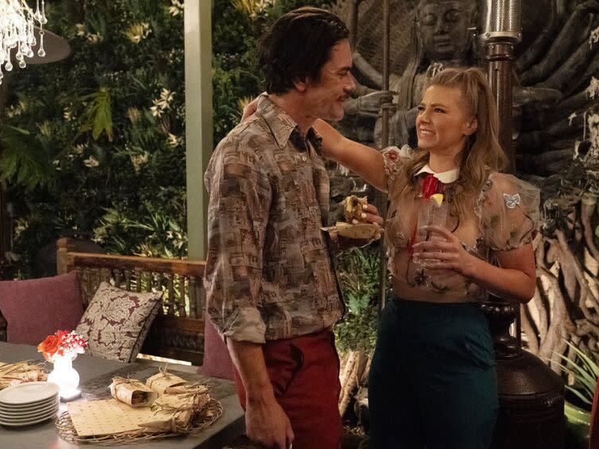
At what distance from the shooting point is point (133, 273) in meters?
3.55

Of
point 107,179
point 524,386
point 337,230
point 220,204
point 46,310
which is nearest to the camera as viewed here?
point 220,204

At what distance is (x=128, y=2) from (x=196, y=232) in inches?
77.0

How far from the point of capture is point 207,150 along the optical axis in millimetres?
3399

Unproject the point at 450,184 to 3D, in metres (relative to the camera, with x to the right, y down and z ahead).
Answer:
(0.42, -0.11, 1.61)

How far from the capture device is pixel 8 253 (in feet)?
16.2

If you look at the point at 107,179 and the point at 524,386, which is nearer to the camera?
the point at 524,386

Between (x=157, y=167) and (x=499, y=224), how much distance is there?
10.3 ft

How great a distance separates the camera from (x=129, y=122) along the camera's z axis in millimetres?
4355

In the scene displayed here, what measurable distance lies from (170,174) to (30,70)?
5.37 feet

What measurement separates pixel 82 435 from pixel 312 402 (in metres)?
0.75

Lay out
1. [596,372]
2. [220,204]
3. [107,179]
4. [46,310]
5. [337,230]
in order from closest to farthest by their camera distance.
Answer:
[220,204]
[337,230]
[596,372]
[46,310]
[107,179]

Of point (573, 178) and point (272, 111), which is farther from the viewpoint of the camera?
point (573, 178)

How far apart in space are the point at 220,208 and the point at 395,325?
692mm

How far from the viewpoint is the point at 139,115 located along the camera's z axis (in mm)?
4283

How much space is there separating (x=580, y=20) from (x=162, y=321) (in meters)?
2.68

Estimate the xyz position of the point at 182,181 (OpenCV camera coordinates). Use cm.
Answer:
(-85, -31, 420)

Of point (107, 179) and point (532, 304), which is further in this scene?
point (107, 179)

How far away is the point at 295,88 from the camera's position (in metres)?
1.33

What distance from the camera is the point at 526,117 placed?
292 cm

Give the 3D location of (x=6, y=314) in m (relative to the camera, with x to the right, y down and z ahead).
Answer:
(-1.67, 0.51, 3.31)

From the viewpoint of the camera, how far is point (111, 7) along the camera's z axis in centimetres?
431

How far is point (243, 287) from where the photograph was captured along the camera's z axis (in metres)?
1.20
